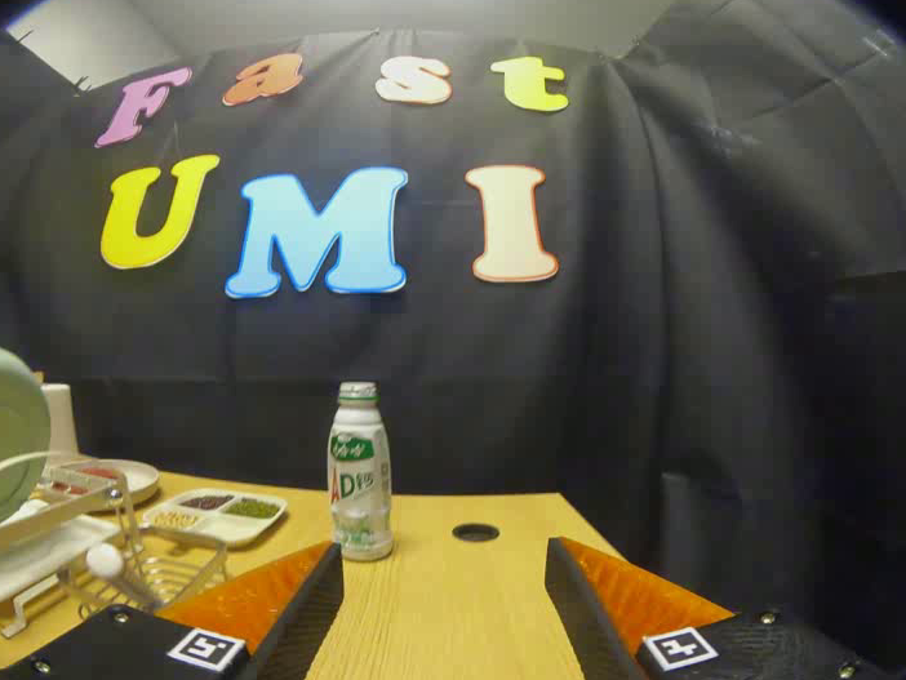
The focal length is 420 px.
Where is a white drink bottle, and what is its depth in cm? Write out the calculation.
Location: (360, 475)
Opposite edges: (328, 473), (390, 469)
Apparent size = √((390 − 328)² + (473 − 469)²) = 62 px
Actual size ≈ 5.7 cm
Distance from the camera = focal length × actual size / apparent size = 420 × 5.7 / 62 = 38.6 cm
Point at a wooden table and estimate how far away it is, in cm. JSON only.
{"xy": [443, 662], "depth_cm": 21.0}
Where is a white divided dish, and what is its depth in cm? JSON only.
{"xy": [217, 516], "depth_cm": 40.7}
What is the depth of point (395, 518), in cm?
51.0
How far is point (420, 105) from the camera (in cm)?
74.1
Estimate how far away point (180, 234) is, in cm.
67.8
